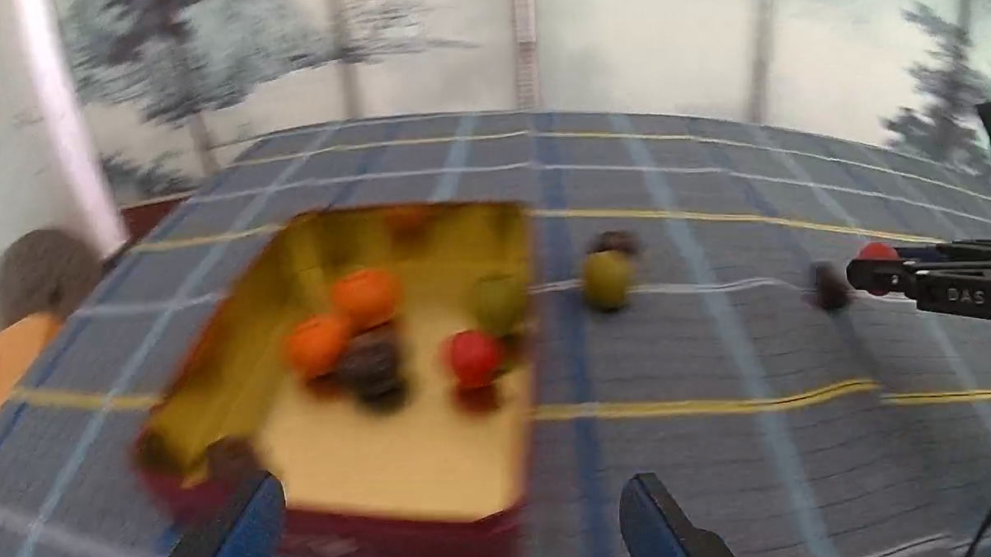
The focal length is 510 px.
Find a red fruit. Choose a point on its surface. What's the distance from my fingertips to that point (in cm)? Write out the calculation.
Where the fingertips would meet: pixel (448, 473), depth ~ 13.1 cm
Red fruit: pixel (472, 356), depth ~ 26.3 cm
Forward = object depth - fingertip depth = 26.3 - 13.1 = 13.2 cm
Right of the fingertips ~ 1.2 cm
Down from the fingertips ~ -2.7 cm
Distance = sqrt(forward**2 + right**2 + down**2) = sqrt(13.2**2 + 1.2**2 + (-2.7)**2) = 13.5 cm
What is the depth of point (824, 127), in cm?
79.7
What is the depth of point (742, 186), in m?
0.446
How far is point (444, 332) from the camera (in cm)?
31.5
